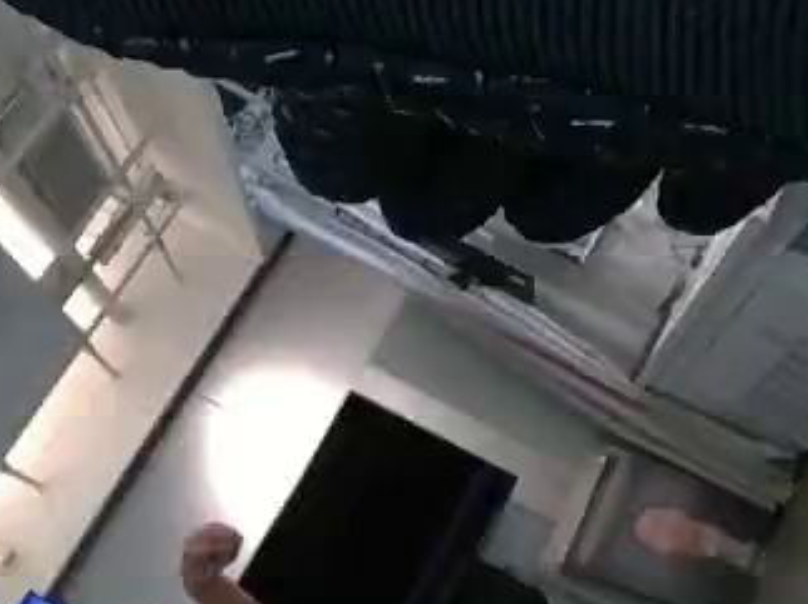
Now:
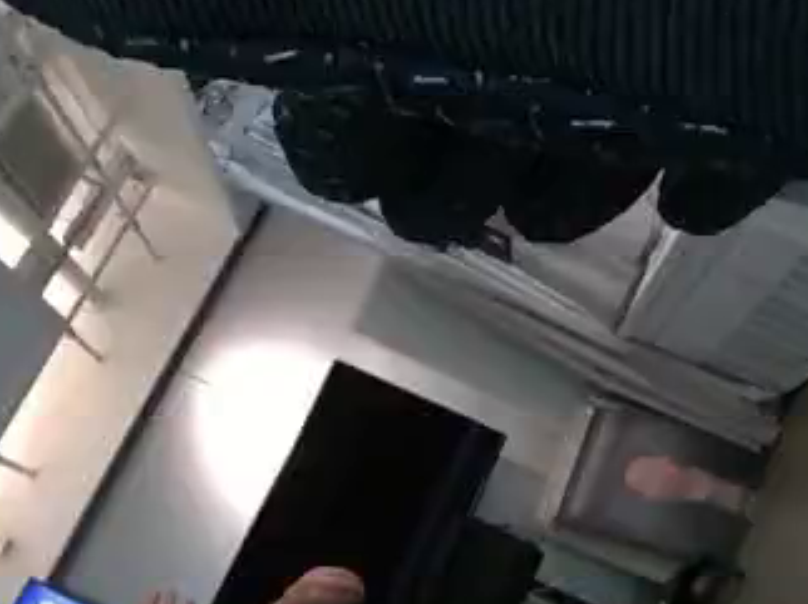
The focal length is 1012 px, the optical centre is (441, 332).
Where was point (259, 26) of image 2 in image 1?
on the gripper
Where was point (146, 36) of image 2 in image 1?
on the gripper
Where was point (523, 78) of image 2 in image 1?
on the gripper
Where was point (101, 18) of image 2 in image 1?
on the gripper
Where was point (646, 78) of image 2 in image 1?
on the gripper
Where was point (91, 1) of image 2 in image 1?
on the gripper
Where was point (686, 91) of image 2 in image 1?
on the gripper
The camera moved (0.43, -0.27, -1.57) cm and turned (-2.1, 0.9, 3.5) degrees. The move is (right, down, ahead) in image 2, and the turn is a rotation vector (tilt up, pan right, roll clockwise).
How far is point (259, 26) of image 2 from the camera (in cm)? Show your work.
Match in image 1: it moves with the camera, so can't triangulate
Depth by eye ≈ 7.9 cm
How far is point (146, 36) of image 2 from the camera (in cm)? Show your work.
Match in image 1: it moves with the camera, so can't triangulate
Depth by eye ≈ 8.3 cm
